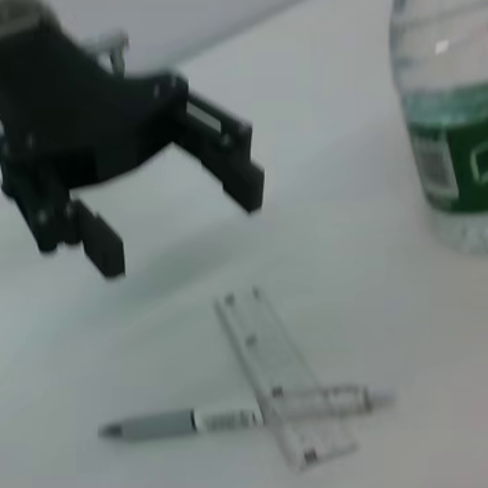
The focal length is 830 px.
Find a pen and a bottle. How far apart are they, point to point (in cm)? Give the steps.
Pen: pixel (335, 400), depth ≈ 39.0 cm
Bottle: pixel (458, 47), depth ≈ 37.7 cm
Difference across the image ≈ 16.8 cm
Depth difference = 39.0 − 37.7 = 1.3 cm
Straight-line distance = √(difference across the image² + depth difference²) = √(16.8² + 1.3²) = 16.9 cm
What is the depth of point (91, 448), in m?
0.438
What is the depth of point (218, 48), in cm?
81.7
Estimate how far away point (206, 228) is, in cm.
56.6
